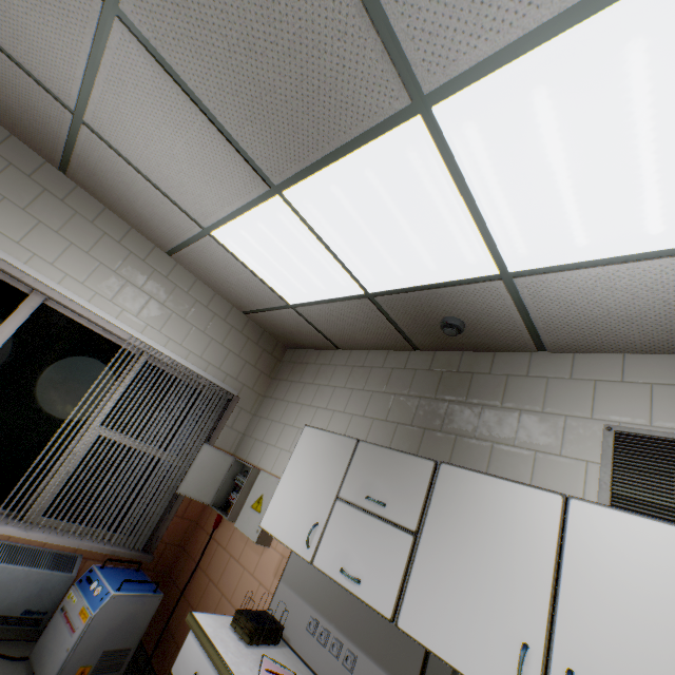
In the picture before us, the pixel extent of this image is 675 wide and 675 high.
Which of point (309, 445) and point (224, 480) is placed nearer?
point (309, 445)

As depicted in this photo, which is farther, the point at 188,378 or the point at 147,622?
the point at 188,378

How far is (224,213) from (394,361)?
6.22 ft

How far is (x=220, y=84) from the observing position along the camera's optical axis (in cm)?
157

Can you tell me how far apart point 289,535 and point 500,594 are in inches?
52.1

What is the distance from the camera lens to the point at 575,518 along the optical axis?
1403 millimetres

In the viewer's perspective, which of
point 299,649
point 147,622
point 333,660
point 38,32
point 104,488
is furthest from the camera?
point 104,488

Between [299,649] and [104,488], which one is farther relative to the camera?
[104,488]

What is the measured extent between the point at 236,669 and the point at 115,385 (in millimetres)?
2315

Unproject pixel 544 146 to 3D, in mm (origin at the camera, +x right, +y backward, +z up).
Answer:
(769, -1253, 711)

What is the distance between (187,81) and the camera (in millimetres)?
1628

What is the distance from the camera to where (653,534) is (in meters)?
1.24

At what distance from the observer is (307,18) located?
1.21m

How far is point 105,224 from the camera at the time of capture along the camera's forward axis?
311cm

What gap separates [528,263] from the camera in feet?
5.69

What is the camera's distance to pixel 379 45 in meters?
1.19

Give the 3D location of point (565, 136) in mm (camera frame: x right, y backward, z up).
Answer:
(813, -1201, 715)

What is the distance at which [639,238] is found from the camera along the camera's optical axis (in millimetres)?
1404

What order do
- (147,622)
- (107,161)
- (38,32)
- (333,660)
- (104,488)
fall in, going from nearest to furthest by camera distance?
(38,32)
(333,660)
(107,161)
(147,622)
(104,488)

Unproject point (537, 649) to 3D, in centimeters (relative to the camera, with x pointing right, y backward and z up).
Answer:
(75, -126, -116)

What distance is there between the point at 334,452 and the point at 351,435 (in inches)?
23.1

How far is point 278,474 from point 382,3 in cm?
331

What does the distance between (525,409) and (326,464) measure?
4.54 ft
